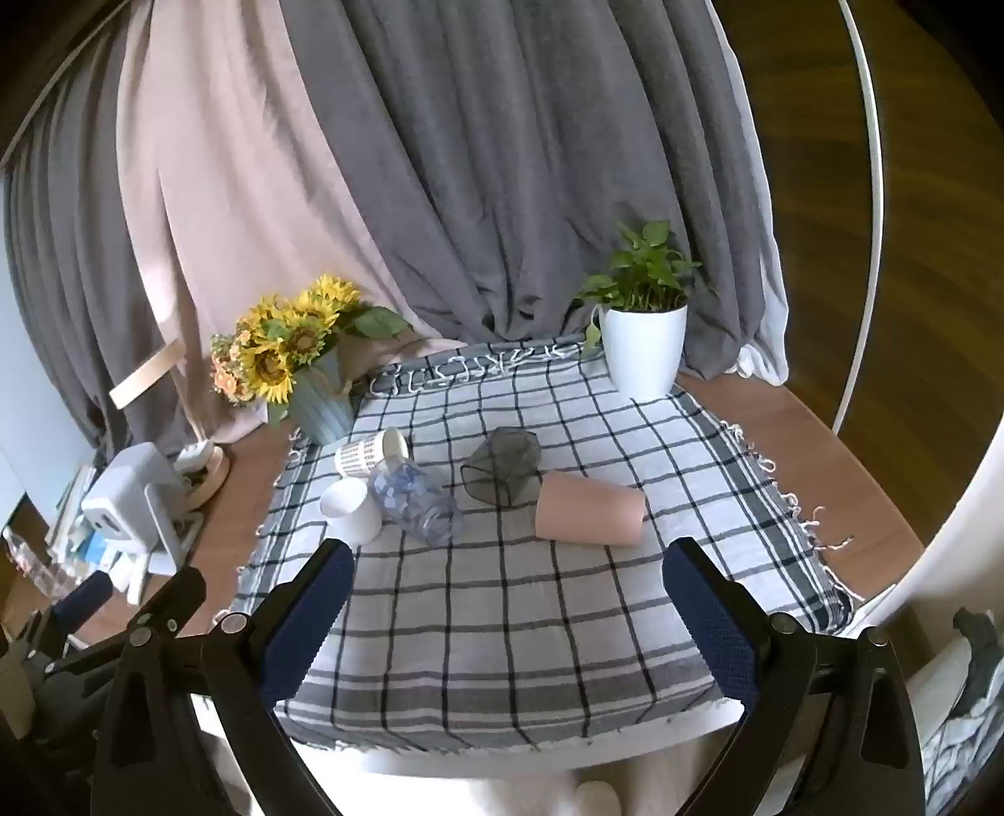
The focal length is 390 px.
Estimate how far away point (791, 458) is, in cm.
43.6
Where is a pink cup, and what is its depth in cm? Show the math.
Location: (590, 509)
Endpoints: (537, 503), (643, 519)
Size in pixels = √((643 − 537)² + (519 − 503)²) = 107 px
Actual size ≈ 10.7 cm
Depth = focal length × actual size ÷ size in pixels = 390 × 10.7 ÷ 107 = 39.0 cm
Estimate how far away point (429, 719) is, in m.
0.27
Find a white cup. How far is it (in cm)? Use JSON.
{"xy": [352, 512], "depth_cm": 41.0}
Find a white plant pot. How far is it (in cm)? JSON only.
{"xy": [646, 351], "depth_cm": 52.9}
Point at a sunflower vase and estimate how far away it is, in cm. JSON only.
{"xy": [323, 402], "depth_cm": 59.3}
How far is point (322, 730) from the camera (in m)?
0.27
